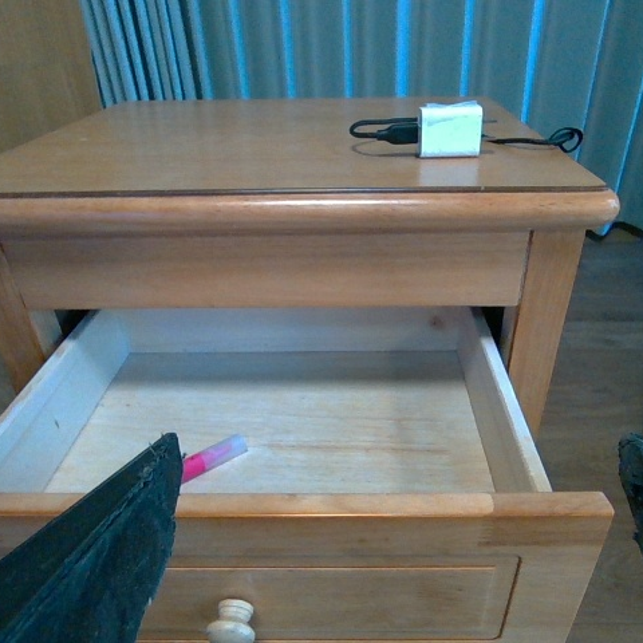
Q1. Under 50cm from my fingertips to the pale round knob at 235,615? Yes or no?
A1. yes

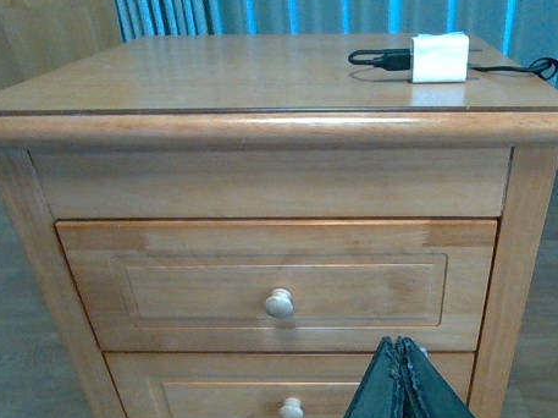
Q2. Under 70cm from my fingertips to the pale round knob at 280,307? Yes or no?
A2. yes

